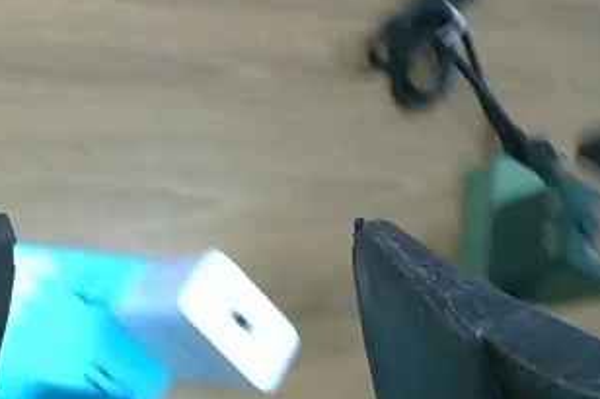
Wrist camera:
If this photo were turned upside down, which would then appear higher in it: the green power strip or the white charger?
the white charger
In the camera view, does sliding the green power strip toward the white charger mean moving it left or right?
left
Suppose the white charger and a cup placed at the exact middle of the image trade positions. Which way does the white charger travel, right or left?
right
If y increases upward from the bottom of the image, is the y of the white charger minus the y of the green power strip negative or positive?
negative
